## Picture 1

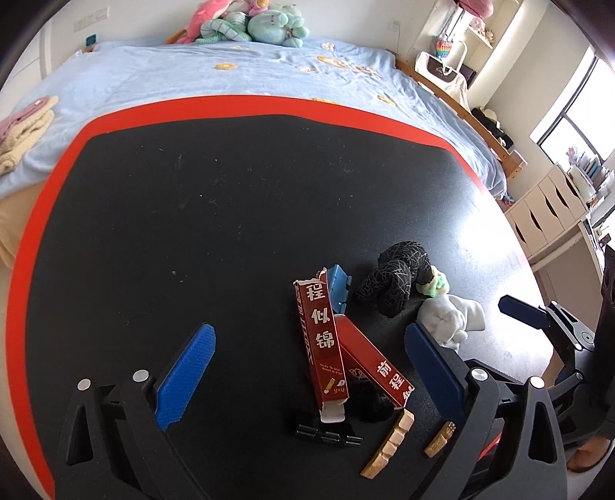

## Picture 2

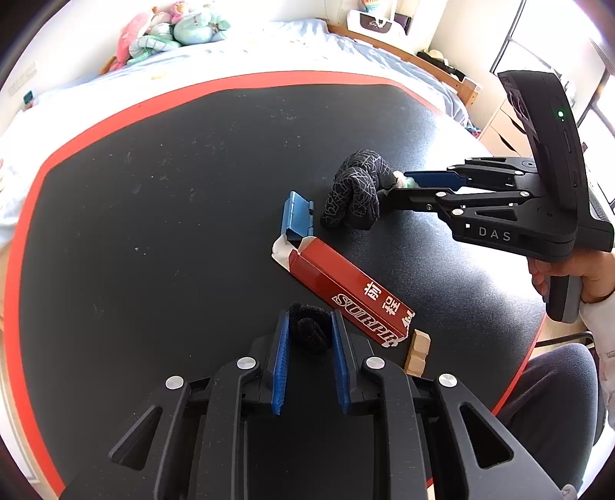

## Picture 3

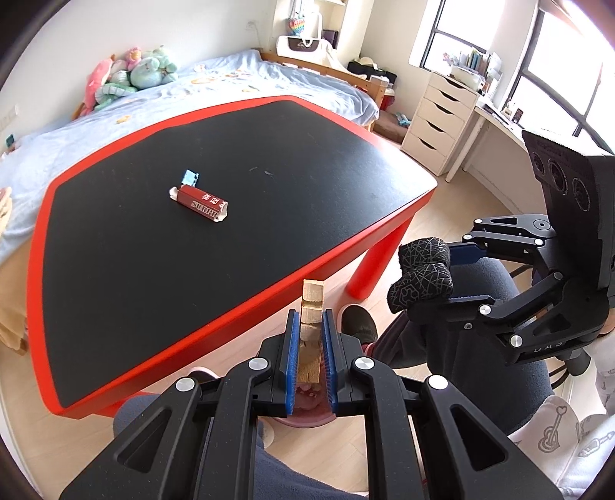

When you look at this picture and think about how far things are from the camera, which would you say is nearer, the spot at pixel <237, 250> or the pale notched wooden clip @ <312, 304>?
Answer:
the pale notched wooden clip @ <312, 304>
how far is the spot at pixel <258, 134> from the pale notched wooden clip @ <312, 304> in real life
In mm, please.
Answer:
roughly 396 mm
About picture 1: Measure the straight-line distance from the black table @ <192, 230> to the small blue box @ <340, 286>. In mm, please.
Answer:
roughly 120 mm
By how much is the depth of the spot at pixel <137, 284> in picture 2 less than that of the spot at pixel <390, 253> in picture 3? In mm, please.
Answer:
469 mm
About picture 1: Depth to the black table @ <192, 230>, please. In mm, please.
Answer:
roughly 167 mm
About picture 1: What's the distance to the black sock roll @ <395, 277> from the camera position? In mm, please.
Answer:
roughly 144 mm
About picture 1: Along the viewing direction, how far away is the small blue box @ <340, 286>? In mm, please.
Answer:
roughly 169 mm
